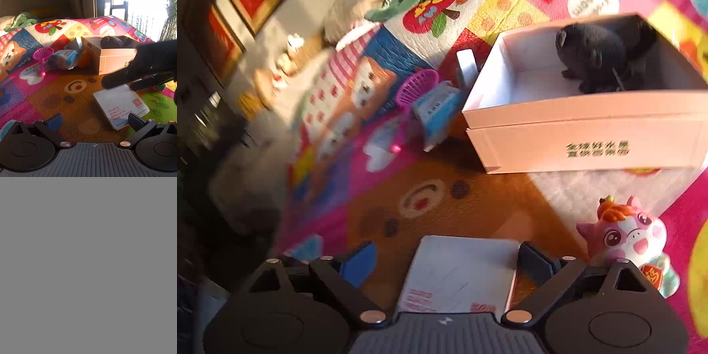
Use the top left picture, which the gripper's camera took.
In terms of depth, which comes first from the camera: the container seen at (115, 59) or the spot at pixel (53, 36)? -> the container seen at (115, 59)
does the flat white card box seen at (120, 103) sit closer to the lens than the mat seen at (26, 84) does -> yes
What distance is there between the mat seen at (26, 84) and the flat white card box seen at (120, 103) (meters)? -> 0.231 meters
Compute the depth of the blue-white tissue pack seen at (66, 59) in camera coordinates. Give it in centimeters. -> 25.8 centimeters
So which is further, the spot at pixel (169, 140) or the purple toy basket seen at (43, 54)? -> the purple toy basket seen at (43, 54)
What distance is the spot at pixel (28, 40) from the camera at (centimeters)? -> 36.1 centimeters
